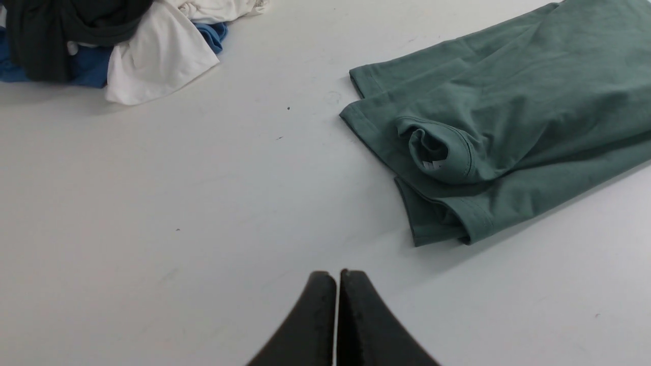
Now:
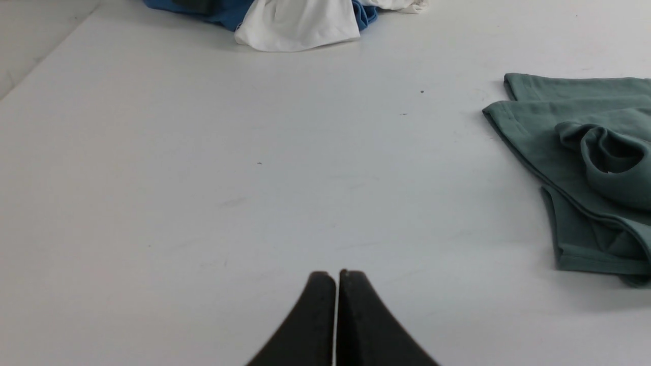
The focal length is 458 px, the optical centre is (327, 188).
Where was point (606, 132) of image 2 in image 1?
[424, 132]
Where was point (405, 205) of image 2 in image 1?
[301, 229]
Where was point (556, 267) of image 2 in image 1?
[414, 244]
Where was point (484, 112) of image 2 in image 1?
[341, 116]
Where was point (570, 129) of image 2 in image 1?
[402, 127]
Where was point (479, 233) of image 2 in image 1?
[358, 235]
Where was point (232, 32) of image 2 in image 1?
[101, 92]
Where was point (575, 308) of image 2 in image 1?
[430, 273]
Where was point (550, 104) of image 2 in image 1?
[388, 94]
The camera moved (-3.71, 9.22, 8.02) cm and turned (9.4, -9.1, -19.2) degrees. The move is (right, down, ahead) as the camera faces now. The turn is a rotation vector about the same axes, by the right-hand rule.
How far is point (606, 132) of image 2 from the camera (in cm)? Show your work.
Same point in image 1: (424, 132)
Lens distortion: small
Corrected for the turn = (424, 132) rotated by (-9.4, 9.1, 19.2) degrees = (503, 255)
Parallax in y = 255 - 132 = 123 px
Pixels from centre = 255 - 188 = 67 px
Depth = (focal length * move down - pixels from centre * move ahead) / parallax = (458 * 9.22 - 67 * 8.02) / 123 = (4222.76 - 537.34) / 123 = 3685.42 / 123 = 30.0 cm
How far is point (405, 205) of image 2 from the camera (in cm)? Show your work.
Same point in image 1: (301, 229)
Lens distortion: small
Corrected for the turn = (301, 229) rotated by (-9.4, 9.1, 19.2) degrees = (348, 306)
Parallax in y = 306 - 205 = 101 px
Pixels from centre = 306 - 188 = 118 px
Depth = (focal length * move down - pixels from centre * move ahead) / parallax = (458 * 9.22 - 118 * 8.02) / 101 = (4222.76 - 946.36) / 101 = 3276.4 / 101 = 32.4 cm
